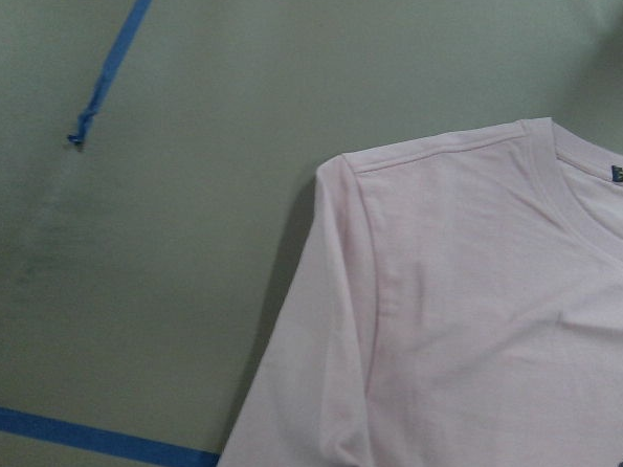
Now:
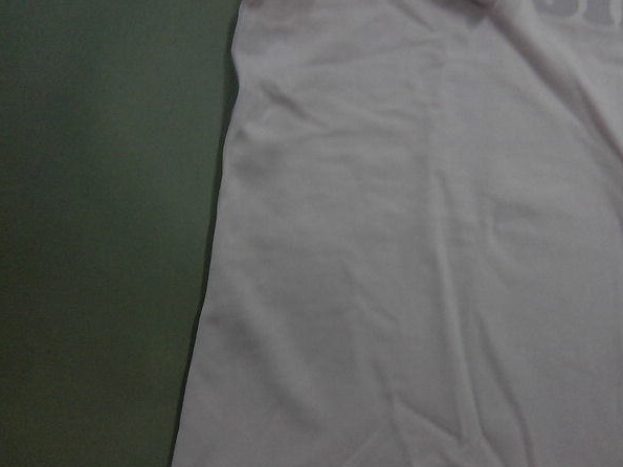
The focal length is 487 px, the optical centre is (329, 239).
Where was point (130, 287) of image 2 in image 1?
out of view
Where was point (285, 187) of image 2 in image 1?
out of view
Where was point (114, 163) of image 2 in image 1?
out of view
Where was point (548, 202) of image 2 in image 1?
out of view
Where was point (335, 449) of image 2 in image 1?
out of view
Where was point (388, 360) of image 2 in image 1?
out of view
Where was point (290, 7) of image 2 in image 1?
out of view
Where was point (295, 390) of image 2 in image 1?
out of view
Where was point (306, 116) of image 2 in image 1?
out of view
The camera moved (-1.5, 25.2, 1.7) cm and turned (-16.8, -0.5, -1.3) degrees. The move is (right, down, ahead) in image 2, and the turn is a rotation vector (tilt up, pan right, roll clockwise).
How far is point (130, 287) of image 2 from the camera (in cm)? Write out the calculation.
Same point in image 1: out of view, so can't triangulate
Depth by eye: about 21.2 cm
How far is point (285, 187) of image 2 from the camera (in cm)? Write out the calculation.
Same point in image 1: out of view, so can't triangulate
Depth by eye: about 22.5 cm
